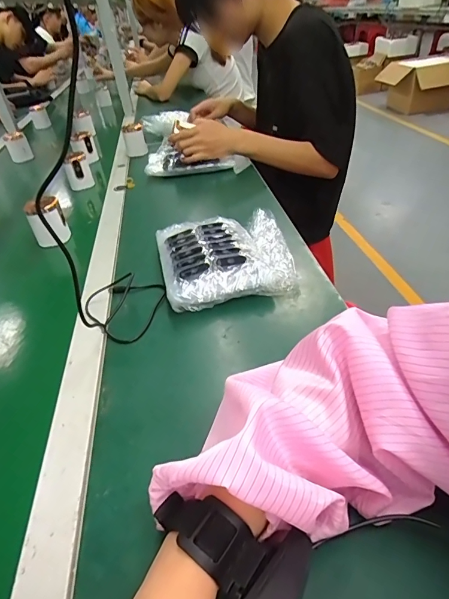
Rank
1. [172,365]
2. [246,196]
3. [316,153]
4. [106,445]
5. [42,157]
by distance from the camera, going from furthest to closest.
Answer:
[42,157] > [316,153] > [246,196] > [172,365] > [106,445]

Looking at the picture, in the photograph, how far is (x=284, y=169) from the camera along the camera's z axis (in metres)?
0.964

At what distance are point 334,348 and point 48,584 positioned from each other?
269 mm

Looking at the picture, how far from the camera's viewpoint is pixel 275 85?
3.311ft

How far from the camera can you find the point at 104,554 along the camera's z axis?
0.952 ft

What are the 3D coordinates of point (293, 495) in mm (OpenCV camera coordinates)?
(40, 113, 226)

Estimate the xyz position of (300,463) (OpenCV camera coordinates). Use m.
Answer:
(0.051, 0.110, 0.264)

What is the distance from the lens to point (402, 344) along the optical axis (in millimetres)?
271

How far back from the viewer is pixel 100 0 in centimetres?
125.7

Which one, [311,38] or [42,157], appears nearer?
[311,38]

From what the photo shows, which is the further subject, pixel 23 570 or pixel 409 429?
pixel 23 570

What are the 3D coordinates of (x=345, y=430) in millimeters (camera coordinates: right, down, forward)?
(88, 96, 287)

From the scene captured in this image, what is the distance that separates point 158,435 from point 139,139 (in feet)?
2.864

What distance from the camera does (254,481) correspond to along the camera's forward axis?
22.0 centimetres

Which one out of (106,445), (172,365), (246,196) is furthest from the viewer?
(246,196)

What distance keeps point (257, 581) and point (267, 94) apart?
1096mm

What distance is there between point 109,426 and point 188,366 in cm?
10.7

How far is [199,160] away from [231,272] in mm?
488

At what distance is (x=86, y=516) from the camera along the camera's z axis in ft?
1.025

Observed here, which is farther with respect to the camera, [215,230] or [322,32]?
[322,32]

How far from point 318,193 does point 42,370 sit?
80.8 centimetres

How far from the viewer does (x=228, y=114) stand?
1.132 m

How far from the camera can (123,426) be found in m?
0.379
